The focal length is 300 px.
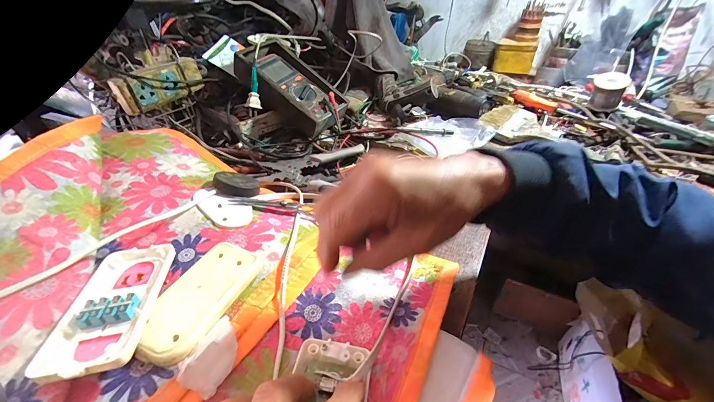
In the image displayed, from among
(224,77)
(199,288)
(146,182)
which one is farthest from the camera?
(224,77)

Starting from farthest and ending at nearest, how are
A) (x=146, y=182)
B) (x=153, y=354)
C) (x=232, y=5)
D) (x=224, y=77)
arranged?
(x=232, y=5), (x=224, y=77), (x=146, y=182), (x=153, y=354)

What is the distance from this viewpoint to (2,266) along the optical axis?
25.5cm

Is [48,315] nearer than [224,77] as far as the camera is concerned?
Yes

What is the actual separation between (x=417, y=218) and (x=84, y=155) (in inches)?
15.39

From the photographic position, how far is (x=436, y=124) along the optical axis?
594 mm

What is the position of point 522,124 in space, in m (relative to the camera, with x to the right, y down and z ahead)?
(0.302, -0.140, 0.554)

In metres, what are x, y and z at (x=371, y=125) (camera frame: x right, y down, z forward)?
(0.029, -0.153, 0.612)

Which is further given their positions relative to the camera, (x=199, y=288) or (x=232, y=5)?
(x=232, y=5)

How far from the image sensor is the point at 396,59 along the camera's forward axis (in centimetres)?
72.2

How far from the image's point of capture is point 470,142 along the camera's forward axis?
0.554m

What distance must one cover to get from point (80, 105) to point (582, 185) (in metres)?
1.074

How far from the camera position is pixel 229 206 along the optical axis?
0.367m

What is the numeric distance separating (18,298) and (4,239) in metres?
0.065

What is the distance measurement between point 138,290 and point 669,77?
107.3 cm

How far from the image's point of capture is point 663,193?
10.91 inches

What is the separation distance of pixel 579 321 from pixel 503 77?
763mm

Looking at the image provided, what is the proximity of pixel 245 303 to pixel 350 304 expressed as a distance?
9.8 cm

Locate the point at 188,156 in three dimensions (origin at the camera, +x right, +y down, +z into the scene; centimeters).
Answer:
(-25.0, -6.6, 44.9)

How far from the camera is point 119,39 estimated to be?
472 millimetres

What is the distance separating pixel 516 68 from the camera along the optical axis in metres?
0.827

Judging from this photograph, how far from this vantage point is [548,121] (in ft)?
1.984

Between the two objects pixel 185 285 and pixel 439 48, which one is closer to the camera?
pixel 185 285
